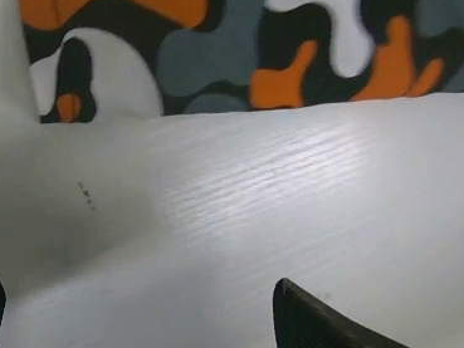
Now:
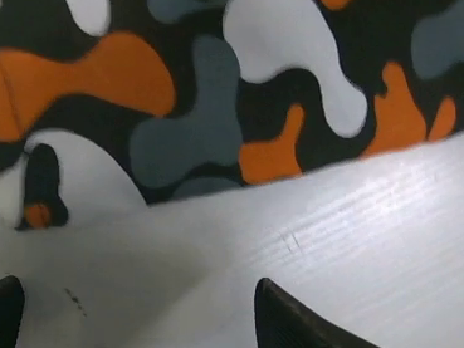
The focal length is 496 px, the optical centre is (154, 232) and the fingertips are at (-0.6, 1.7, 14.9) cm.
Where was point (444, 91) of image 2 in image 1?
[436, 51]
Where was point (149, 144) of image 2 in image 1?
[176, 54]
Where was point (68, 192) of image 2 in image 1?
[98, 90]
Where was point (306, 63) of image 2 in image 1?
[326, 1]
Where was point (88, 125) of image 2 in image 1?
[123, 26]
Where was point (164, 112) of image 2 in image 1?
[192, 25]
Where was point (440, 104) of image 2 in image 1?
[428, 64]
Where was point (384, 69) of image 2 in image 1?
[390, 21]
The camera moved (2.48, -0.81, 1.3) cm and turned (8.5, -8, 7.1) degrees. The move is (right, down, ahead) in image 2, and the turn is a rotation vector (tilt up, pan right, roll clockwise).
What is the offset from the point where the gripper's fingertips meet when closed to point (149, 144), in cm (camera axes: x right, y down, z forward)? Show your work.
In image 1: (176, 54)
Lens distortion: small
With the camera's turn undone = (176, 54) rotated by (-8.5, 8, -7.1) degrees = (227, 126)
Disparity in x = 227 - 149 = 78 px
Pixels from centre = 227 - 154 = 73 px
Depth = (focal length · move right - pixels from centre · move ahead) / disparity = (496 · 2.48 - 73 · 1.3) / 78 = (1230.08 - 94.9) / 78 = 1135.18 / 78 = 14.6 cm
Right of the camera = (x - centre x) · depth / focal length = (149 - 154) · 14.6 / 496 = -0.1 cm
Down from the camera = (y - centre y) · depth / focal length = (144 - 232) · 14.6 / 496 = -2.6 cm
From the fingertips = (right, down, depth) - fingertips = (-0.1, -2.6, 14.6) - (-0.6, 1.7, 14.9) = (0.5, -4.3, -0.3) cm
If I closed now, would that point be between the fingertips? no
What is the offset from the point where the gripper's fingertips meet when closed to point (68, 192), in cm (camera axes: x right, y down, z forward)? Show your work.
In image 1: (98, 90)
Lens distortion: small
With the camera's turn undone = (98, 90) rotated by (-8.5, 8, -7.1) degrees = (156, 171)
Disparity in x = 156 - 68 = 88 px
Pixels from centre = 156 - 154 = 2 px
Depth = (focal length · move right - pixels from centre · move ahead) / disparity = (496 · 2.48 - 2 · 1.3) / 88 = (1230.08 - 2.6) / 88 = 1227.48 / 88 = 13.9 cm
Right of the camera = (x - centre x) · depth / focal length = (68 - 154) · 13.9 / 496 = -2.4 cm
Down from the camera = (y - centre y) · depth / focal length = (192 - 232) · 13.9 / 496 = -1.1 cm
From the fingertips = (right, down, depth) - fingertips = (-2.4, -1.1, 13.9) - (-0.6, 1.7, 14.9) = (-1.8, -2.8, -1.0) cm
If I closed now, would that point be between the fingertips? no
